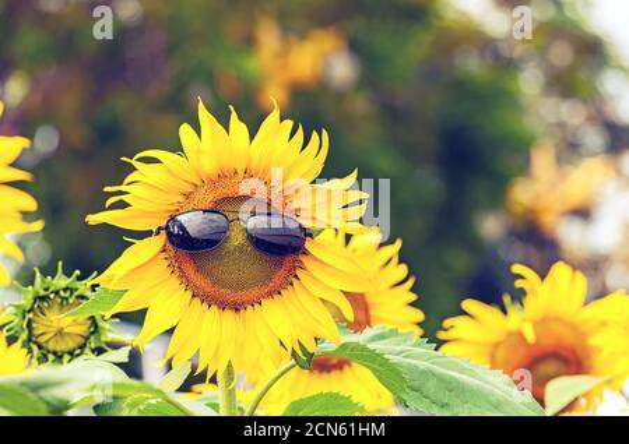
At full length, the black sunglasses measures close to 0.4 feet.
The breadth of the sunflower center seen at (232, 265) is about 0.4 feet.
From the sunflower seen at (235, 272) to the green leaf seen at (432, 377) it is 0.7 feet.
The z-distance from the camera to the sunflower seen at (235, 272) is 5.5 feet.
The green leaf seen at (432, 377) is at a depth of 5.2 feet.
